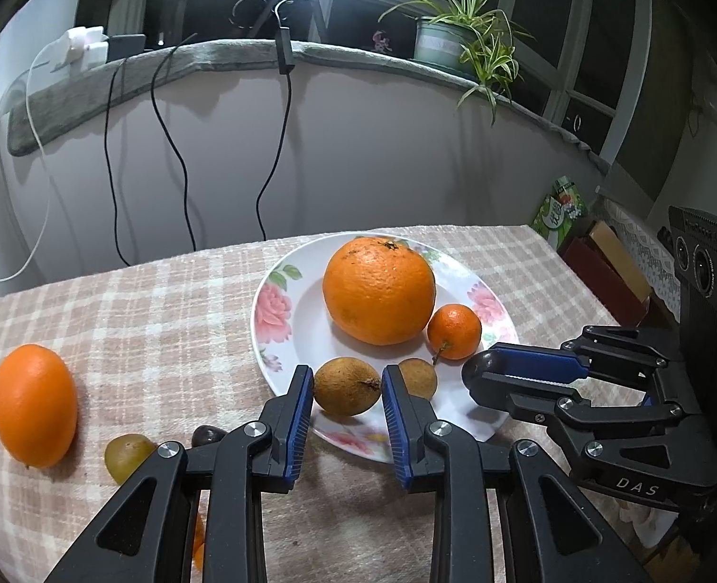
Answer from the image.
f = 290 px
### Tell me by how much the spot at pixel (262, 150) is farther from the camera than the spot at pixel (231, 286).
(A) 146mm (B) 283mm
A

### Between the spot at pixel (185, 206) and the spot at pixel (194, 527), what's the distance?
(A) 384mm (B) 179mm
A

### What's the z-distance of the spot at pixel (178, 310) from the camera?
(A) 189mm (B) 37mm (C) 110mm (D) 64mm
A

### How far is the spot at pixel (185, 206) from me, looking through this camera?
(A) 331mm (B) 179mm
A

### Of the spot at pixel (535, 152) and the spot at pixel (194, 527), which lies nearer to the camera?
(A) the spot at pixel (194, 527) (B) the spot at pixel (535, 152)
A

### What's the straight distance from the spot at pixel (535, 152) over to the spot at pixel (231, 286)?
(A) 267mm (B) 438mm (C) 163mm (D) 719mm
D

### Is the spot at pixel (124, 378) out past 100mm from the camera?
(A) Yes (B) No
A

